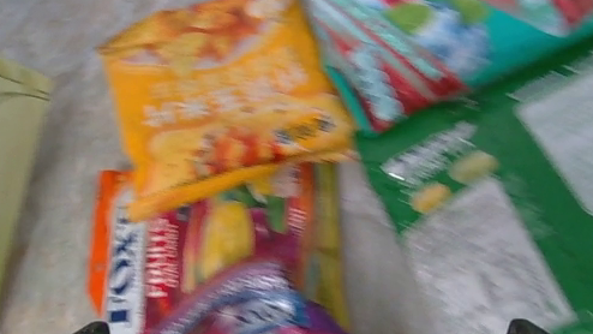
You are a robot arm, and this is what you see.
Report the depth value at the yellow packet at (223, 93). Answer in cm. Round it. 26
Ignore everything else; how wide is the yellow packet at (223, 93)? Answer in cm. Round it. 11
